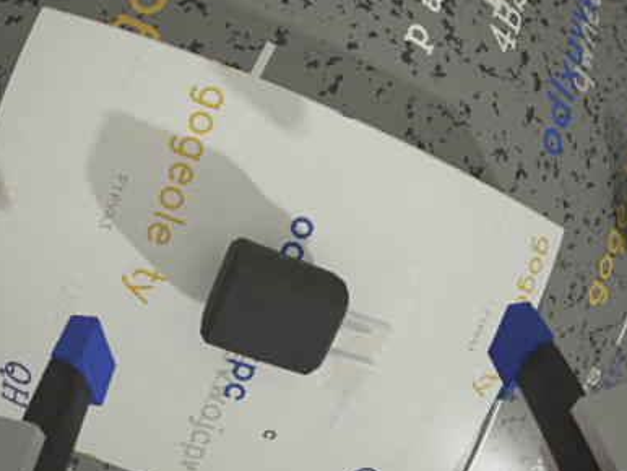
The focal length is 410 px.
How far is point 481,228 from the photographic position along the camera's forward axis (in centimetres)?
14.6

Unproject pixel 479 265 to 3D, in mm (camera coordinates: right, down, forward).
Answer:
(64, 12, 148)

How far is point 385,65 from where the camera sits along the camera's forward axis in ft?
0.537

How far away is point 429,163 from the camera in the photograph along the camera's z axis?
137 mm

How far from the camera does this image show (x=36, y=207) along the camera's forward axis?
109 mm

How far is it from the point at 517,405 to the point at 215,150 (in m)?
0.222

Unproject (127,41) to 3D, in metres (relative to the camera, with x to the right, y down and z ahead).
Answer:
(-0.058, -0.061, 0.108)

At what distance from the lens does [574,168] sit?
19.7cm

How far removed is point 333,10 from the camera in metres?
0.155

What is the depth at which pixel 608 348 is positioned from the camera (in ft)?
0.748

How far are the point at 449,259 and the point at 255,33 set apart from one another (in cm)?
11.6

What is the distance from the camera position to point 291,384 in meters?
0.137

